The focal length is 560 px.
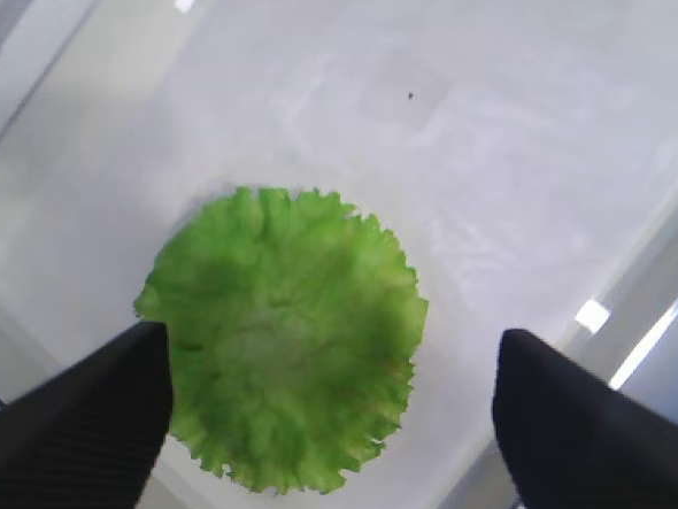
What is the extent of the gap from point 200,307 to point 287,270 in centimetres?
3.9

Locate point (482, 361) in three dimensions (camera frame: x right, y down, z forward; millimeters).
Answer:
(57, 43, 225)

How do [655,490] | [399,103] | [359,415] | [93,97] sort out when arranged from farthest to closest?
[93,97]
[399,103]
[359,415]
[655,490]

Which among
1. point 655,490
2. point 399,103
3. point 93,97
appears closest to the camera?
point 655,490

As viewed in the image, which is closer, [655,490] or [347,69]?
[655,490]

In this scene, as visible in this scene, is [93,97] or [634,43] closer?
[634,43]

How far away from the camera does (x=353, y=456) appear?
21.0 cm

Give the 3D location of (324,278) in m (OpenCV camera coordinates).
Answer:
(-0.006, 0.009, 0.218)

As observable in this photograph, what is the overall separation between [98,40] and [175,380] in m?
0.154

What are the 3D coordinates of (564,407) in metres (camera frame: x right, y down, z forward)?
(0.036, 0.025, 0.092)

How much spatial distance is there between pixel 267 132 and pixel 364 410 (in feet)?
0.401

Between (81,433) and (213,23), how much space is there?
0.682ft

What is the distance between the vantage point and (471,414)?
226 mm

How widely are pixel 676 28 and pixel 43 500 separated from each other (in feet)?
0.824

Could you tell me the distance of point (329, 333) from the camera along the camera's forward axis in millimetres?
217

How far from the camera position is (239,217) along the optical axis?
0.225 m

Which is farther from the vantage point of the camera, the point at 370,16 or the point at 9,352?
the point at 9,352

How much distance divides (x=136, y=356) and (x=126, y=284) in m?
0.160

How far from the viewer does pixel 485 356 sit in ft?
0.739

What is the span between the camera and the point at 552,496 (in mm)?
97

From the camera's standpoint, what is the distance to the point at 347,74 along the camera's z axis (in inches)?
9.32

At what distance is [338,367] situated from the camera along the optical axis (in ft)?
0.708

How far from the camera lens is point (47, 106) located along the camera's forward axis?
0.256 metres
